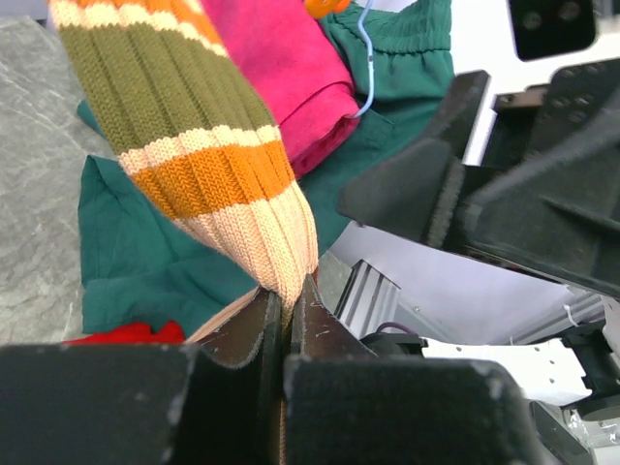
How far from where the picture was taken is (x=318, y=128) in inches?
12.36

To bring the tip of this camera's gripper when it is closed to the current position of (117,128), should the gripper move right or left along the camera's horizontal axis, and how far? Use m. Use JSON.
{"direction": "left", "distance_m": 0.045}

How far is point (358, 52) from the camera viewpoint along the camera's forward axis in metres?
0.316

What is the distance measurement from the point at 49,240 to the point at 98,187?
0.096 m

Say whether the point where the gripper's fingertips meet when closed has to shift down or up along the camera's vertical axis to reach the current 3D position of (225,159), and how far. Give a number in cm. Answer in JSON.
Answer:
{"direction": "up", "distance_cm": 3.9}

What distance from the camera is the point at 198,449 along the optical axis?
0.129ft

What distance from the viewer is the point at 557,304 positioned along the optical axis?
0.623 m

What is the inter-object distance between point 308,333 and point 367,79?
272 millimetres

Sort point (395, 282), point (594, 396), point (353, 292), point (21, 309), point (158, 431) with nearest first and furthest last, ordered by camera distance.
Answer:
1. point (158, 431)
2. point (21, 309)
3. point (594, 396)
4. point (353, 292)
5. point (395, 282)

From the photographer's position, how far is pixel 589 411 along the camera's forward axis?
0.423 m

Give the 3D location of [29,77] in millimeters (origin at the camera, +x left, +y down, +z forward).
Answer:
(409, -230, 549)

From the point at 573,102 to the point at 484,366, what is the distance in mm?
188

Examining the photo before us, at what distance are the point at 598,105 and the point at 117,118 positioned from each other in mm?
187

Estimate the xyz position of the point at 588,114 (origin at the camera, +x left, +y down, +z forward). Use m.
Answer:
(-0.120, -0.052, 0.161)

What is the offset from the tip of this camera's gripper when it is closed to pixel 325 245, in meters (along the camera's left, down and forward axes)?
(-0.021, -0.008, 0.194)

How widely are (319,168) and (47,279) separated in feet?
0.992

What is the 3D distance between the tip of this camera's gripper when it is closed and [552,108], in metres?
0.146

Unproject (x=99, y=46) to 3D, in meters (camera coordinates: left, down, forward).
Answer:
(0.054, -0.048, 0.096)

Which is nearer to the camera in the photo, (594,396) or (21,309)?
(21,309)

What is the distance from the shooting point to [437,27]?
28.9 cm

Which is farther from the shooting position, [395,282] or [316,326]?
[395,282]

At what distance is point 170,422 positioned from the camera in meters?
0.032

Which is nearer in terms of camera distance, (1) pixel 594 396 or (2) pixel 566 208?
(2) pixel 566 208

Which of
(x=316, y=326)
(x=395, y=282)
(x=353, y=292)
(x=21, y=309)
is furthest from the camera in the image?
(x=395, y=282)

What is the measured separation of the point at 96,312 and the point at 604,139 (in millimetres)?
372

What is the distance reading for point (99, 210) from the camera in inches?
18.41

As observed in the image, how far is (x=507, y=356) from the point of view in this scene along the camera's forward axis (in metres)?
0.415
